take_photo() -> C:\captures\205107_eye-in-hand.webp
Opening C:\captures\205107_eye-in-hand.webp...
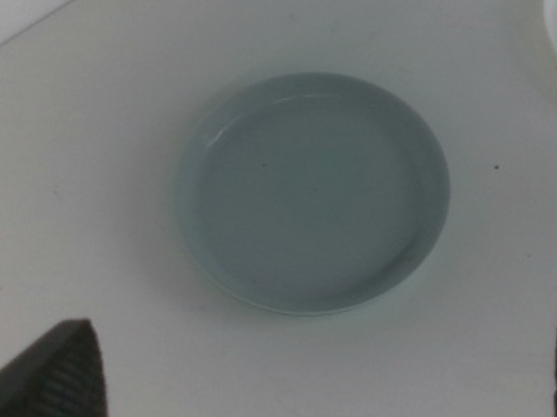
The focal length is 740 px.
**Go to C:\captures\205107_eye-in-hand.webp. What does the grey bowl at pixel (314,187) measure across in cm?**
18.7

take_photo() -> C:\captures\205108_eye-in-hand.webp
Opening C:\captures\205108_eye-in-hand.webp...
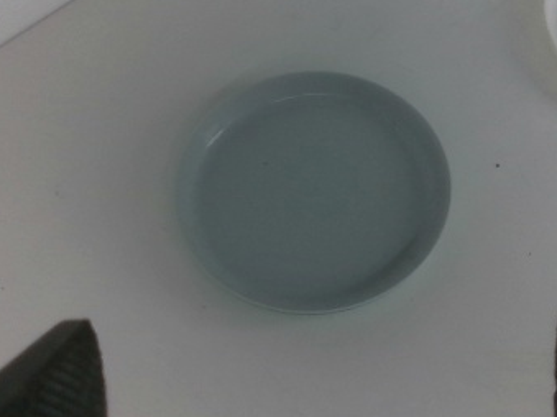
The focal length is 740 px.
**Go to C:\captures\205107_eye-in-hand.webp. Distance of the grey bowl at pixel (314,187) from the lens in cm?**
53.0

